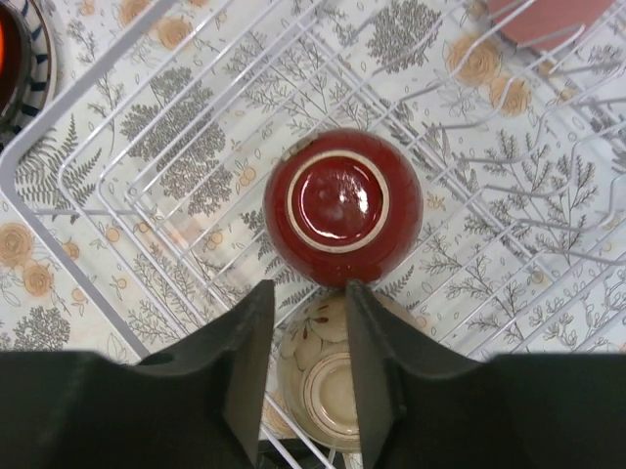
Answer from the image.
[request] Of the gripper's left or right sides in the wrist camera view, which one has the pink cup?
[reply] Right.
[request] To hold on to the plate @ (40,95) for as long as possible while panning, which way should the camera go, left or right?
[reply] Left.
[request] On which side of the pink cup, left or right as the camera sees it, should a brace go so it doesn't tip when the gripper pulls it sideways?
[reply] Left.
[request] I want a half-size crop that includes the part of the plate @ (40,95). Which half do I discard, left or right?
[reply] Right.
